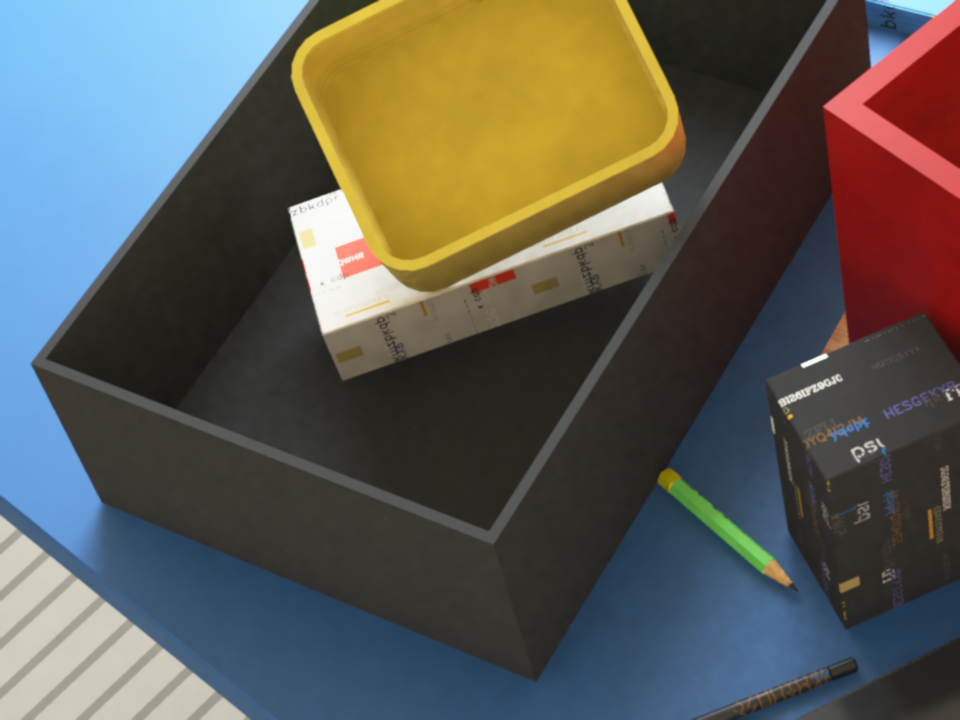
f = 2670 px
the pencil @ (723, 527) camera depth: 1.29 m
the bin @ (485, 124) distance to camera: 1.32 m
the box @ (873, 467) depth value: 1.16 m
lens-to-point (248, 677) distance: 1.30 m
